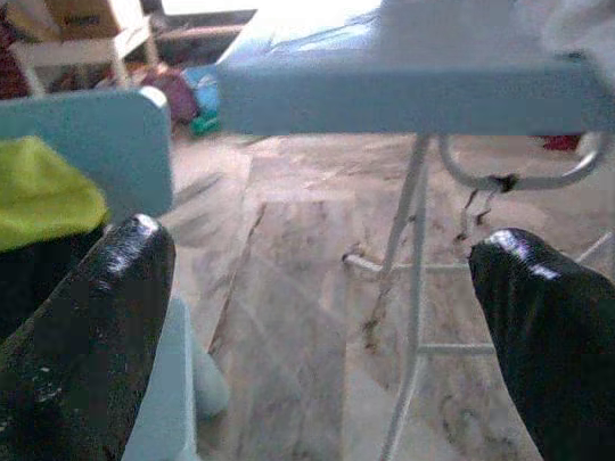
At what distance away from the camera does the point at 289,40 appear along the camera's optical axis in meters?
0.32

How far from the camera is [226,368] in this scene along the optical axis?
40.29 inches

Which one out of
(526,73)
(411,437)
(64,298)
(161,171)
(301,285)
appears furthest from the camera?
(301,285)

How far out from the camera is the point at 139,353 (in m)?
0.08

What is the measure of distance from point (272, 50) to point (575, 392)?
27.5 cm

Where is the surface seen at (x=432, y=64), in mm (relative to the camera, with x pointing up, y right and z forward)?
(96, 72, 269)

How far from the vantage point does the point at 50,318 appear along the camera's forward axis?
6.2cm

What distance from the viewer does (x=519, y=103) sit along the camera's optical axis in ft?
0.89

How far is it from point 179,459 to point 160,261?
22.14 inches

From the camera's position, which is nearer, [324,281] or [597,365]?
[597,365]

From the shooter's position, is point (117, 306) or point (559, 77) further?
point (559, 77)

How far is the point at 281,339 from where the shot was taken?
108.1 cm

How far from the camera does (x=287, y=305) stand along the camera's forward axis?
3.827ft

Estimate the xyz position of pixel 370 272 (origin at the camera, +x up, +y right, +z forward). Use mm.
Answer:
(-113, 168, 1248)

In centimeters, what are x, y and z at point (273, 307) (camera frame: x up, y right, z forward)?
(-19.5, -8.5, 116.5)

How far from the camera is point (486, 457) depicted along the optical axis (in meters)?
0.85

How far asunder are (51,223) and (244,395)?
0.70 m

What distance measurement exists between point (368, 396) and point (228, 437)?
0.954 feet

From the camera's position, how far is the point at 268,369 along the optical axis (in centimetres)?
101.9

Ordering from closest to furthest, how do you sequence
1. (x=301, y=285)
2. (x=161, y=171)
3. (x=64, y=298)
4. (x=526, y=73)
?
(x=64, y=298)
(x=526, y=73)
(x=161, y=171)
(x=301, y=285)

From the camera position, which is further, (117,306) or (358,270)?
(358,270)

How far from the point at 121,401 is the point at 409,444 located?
913 mm

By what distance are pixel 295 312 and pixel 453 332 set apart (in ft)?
1.22
